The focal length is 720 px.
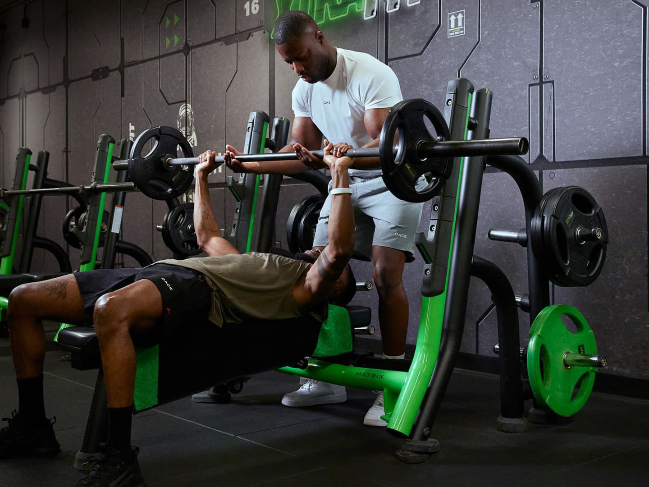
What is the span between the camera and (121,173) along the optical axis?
4.07m

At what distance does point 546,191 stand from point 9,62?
20.2 ft

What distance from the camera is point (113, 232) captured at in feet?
12.8

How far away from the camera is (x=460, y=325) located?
2.33 metres

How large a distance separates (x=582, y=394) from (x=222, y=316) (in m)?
1.33

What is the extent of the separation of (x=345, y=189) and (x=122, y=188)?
1614 mm

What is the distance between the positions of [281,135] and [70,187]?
5.09ft

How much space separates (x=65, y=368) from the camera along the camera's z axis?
12.1ft

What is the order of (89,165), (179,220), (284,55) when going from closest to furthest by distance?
(284,55) < (179,220) < (89,165)

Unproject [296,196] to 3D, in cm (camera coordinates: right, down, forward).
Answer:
(-17, -28, 432)

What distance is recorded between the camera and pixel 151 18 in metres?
5.38

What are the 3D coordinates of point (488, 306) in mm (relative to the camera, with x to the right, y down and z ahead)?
(778, 298, 3461)

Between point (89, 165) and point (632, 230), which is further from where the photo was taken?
point (89, 165)

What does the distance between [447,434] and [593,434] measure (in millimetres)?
489

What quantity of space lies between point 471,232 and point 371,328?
1.93ft

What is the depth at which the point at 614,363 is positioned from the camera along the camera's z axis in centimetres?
306

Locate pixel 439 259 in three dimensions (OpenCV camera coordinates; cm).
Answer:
(36, 5, 227)

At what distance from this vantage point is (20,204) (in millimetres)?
4707

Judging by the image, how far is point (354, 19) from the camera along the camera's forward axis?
13.0ft

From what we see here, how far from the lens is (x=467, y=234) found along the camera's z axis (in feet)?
7.75

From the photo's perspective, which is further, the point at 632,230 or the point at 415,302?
the point at 415,302

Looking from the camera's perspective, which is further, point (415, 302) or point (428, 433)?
point (415, 302)

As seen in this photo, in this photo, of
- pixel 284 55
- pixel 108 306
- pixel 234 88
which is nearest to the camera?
pixel 108 306
